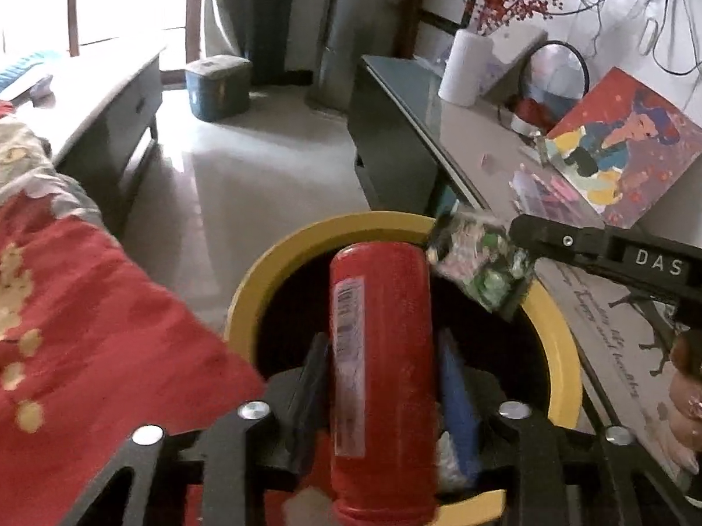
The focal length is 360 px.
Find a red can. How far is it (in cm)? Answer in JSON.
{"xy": [385, 415], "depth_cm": 9.5}
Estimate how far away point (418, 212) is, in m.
0.763
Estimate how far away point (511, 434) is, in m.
0.071
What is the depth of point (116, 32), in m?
1.376
